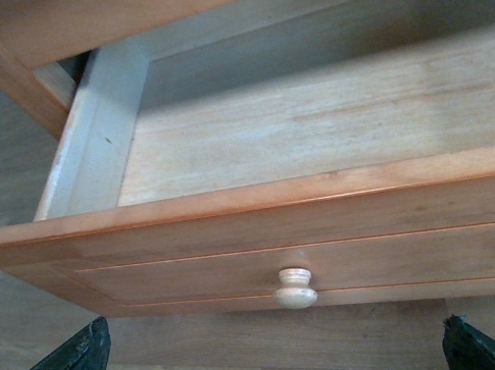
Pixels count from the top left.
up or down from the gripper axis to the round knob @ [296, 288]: down
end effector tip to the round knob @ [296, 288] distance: 122 mm
